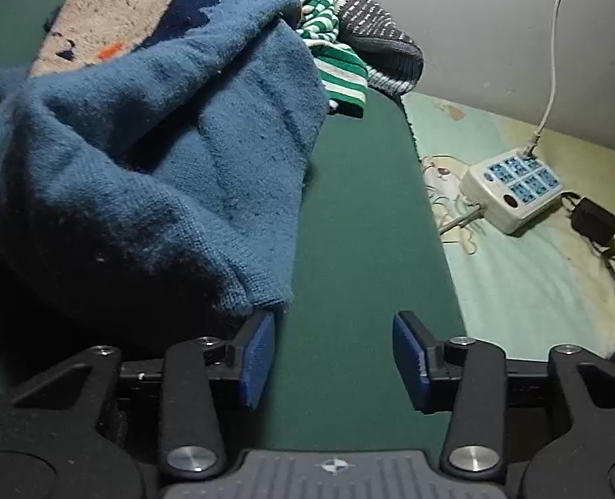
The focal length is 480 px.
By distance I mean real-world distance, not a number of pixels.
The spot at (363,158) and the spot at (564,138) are 0.623 m apart.
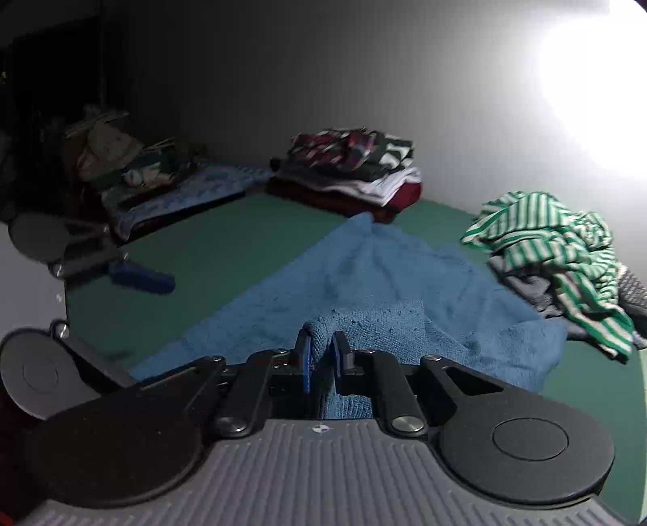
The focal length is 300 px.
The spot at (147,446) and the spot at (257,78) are 0.983 m apart.
